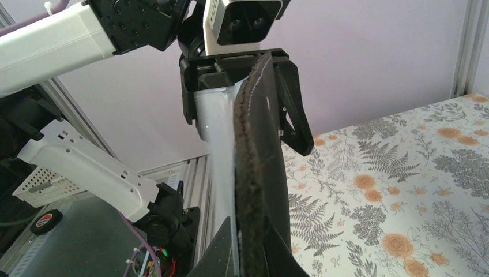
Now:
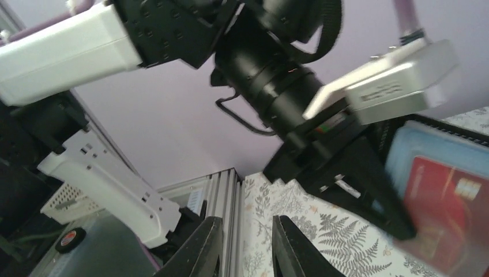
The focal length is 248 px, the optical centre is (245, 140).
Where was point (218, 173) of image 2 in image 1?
[196, 158]
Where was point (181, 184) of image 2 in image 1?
[159, 168]
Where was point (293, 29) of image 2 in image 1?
moved
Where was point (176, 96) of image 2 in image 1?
[157, 83]
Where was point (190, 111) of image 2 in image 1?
[170, 98]
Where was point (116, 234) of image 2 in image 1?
[94, 215]
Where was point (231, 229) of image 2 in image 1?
[207, 208]
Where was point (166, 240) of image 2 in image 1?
[148, 210]
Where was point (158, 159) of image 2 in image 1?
[138, 144]
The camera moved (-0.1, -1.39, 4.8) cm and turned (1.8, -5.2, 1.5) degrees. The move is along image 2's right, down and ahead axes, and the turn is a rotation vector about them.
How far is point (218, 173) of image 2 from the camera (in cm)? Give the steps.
Match in image 1: (196, 158)
Lens distortion: small
Corrected for the turn = (196, 158) rotated by (-1.8, 5.2, -1.5) degrees = (220, 167)
Parallax in y = 167 - 173 = -6 px, too small to triangulate
Depth ~ 73.5 cm
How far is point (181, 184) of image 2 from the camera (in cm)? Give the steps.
Match in image 1: (159, 168)
Lens distortion: small
Corrected for the turn = (159, 168) rotated by (-1.8, 5.2, -1.5) degrees = (184, 177)
Parallax in y = 177 - 184 = -7 px, too small to triangulate
Depth ~ 75.7 cm
